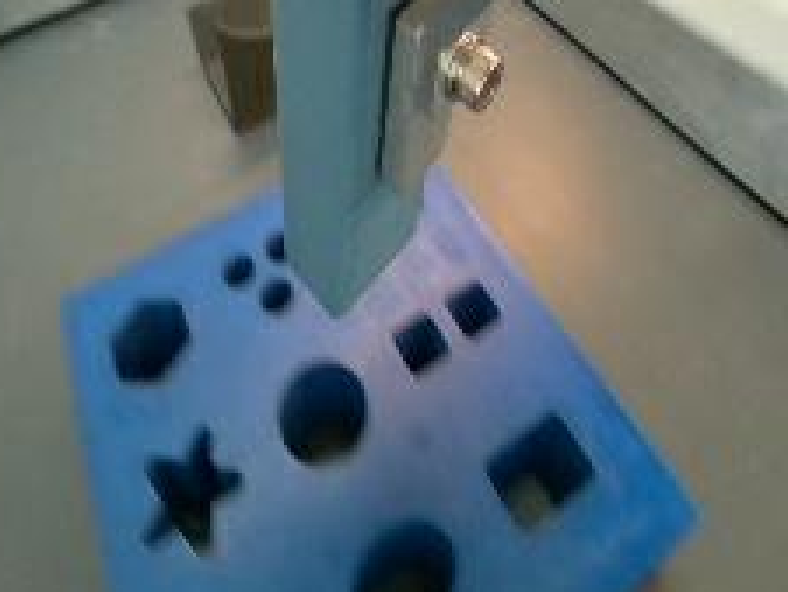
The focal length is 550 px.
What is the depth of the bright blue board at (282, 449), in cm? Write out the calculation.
Physical size ≈ 24.2 cm
Endpoints: (92, 481), (611, 396)
Apparent size = √((611 − 92)² + (481 − 396)²) = 526 px
Depth = focal length × physical size / apparent size = 550 × 24.2 / 526 = 25.3 cm
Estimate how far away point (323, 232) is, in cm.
15.7
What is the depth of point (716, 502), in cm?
27.7
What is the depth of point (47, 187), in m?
0.426
